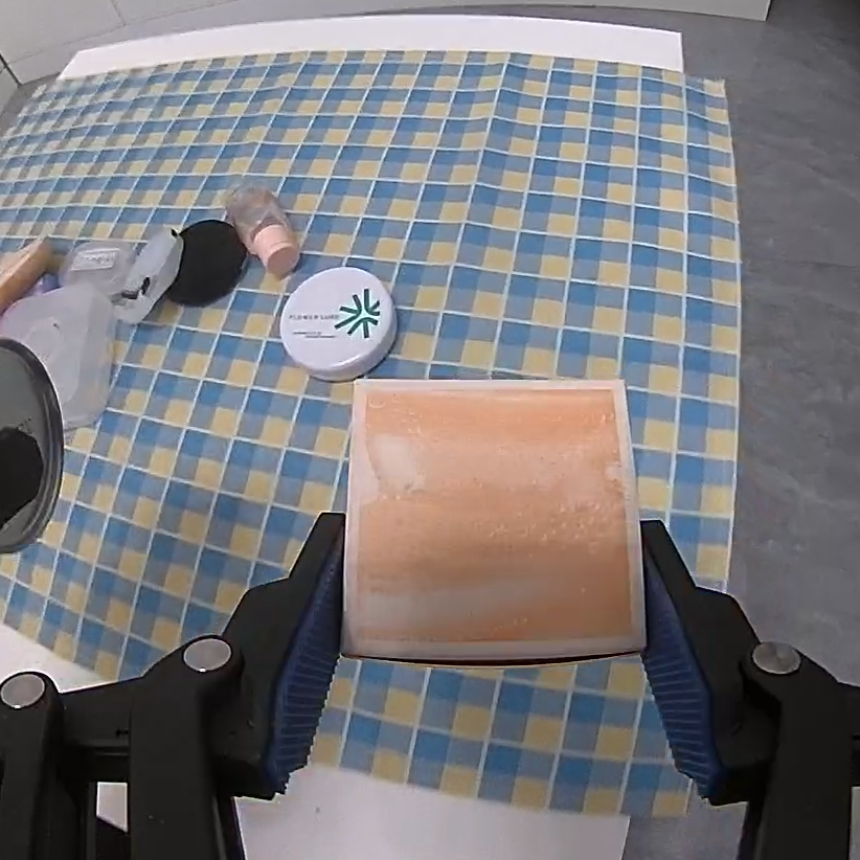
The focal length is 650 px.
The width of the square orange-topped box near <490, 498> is 4.9cm.
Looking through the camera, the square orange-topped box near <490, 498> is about 10.6cm away.
